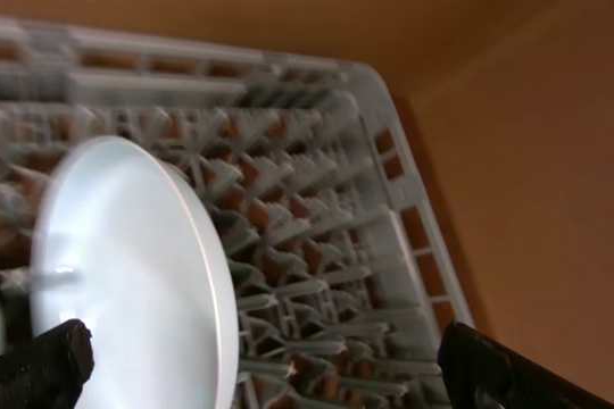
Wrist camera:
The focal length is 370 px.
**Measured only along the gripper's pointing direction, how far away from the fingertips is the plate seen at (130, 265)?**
0.115 metres

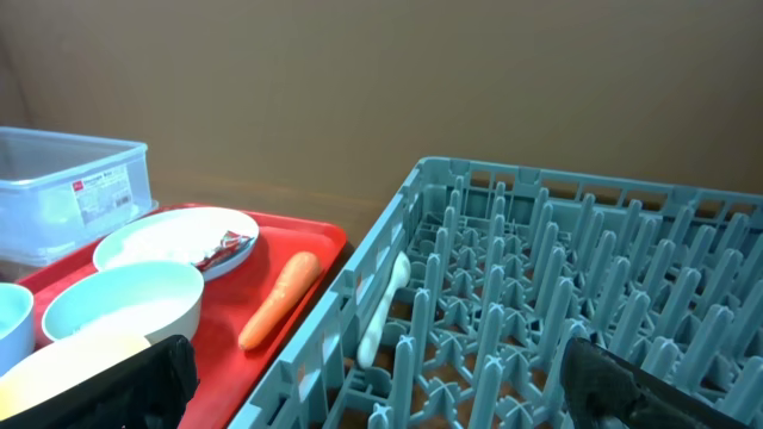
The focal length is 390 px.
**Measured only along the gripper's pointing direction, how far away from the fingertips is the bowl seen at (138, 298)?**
0.235 metres

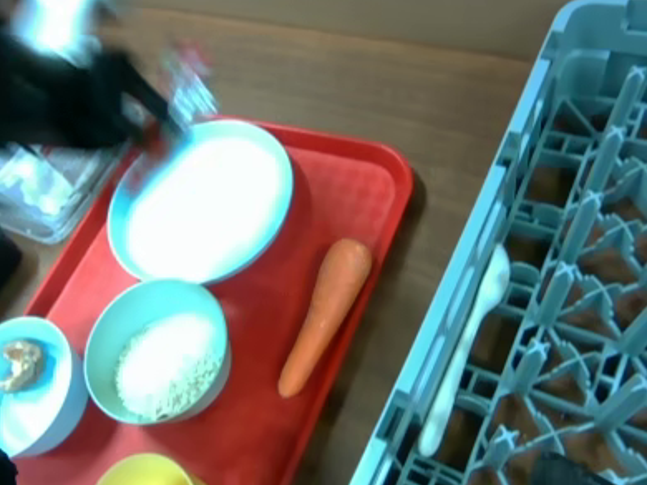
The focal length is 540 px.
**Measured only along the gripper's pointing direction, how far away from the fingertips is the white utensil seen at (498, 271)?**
0.269 metres

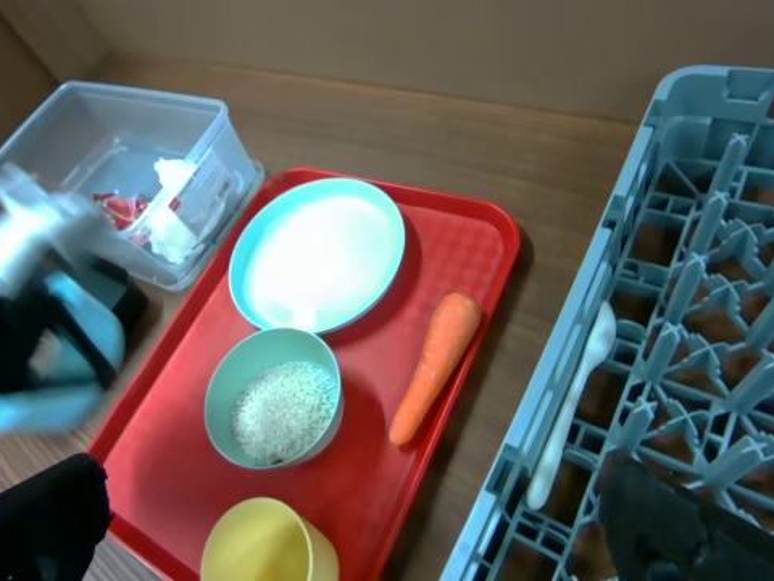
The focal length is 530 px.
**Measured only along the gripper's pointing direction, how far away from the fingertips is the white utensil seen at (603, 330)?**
0.254 metres

